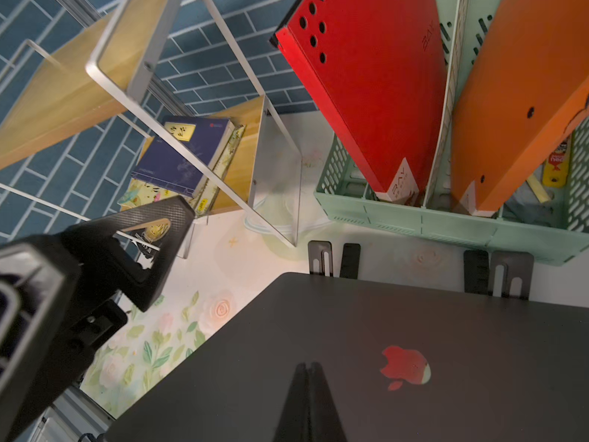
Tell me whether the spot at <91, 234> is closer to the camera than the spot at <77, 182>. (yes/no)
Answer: yes
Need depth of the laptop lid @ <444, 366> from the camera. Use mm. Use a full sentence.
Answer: The distance from the camera to the laptop lid @ <444, 366> is 158 mm.
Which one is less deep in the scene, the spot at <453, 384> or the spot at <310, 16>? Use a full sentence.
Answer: Between the spot at <453, 384> and the spot at <310, 16>, the lens is nearest to the spot at <453, 384>.
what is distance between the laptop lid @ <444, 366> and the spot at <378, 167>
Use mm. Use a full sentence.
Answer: The actual distance between the laptop lid @ <444, 366> and the spot at <378, 167> is close to 208 mm.
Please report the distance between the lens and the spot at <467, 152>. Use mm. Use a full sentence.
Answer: The spot at <467, 152> has a depth from the camera of 325 mm.
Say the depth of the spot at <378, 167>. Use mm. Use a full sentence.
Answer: The range from the camera to the spot at <378, 167> is 304 mm.
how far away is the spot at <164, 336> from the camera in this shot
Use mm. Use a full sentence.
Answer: Along the camera's viewing axis, the spot at <164, 336> is 524 mm out.
